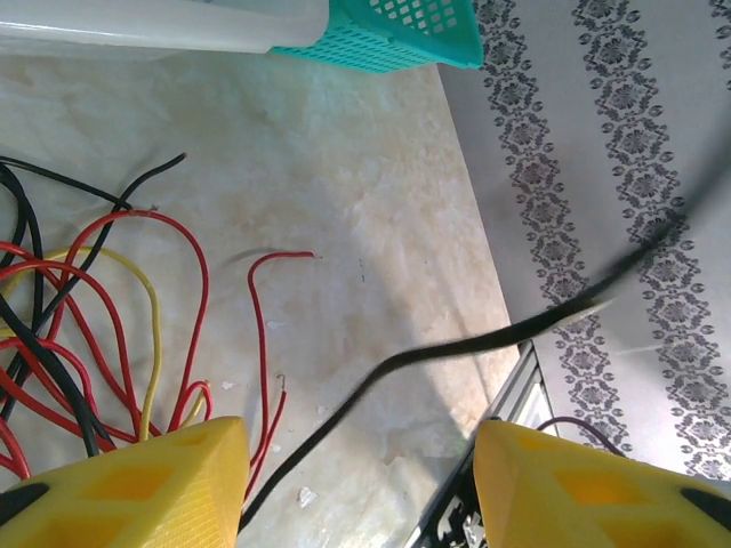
Operator: Range to pixel (434, 172)? No need to be exact. Don't use digits.
Robot: fifty-five centimetres
Operator: Range to pixel (400, 322)? No need to be exact. Don't use digits.
Robot: forty-three centimetres
Operator: Range to pixel (379, 413)? No need to be exact. Don't use digits.
Robot: thirty-seven centimetres
Operator: Range to pixel (724, 380)? No need to be exact. Don't use digits.
Robot: sixty centimetres
Operator: Range to pixel (122, 163)? No need to be exact. Don't use digits.
Robot: twenty-four centimetres
Operator: Range to pixel (308, 426)? No need to be exact. Don't use digits.
Robot: thirty-one centimetres
Operator: I want to know how far pixel (215, 150) is from the camera. No need to be exact. Don't use digits.
Robot: twenty-nine centimetres
